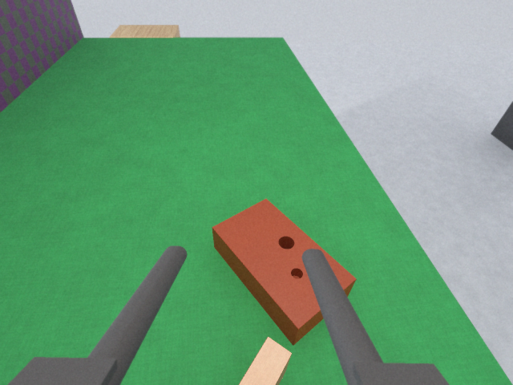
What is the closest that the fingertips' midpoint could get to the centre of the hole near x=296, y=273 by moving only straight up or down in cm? 12 cm
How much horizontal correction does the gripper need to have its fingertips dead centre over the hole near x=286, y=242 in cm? 15 cm
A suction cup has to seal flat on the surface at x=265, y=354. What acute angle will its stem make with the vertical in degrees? 0 degrees
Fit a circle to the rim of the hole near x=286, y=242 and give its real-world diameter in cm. 2 cm
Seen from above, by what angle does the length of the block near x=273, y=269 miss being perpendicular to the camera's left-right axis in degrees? 40 degrees
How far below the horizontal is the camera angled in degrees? 43 degrees
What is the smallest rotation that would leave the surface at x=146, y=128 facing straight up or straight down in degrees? 0 degrees
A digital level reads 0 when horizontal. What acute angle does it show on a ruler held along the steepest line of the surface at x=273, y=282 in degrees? 0 degrees
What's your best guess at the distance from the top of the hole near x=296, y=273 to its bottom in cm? 2 cm
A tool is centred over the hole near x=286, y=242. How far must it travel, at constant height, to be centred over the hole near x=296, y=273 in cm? 5 cm
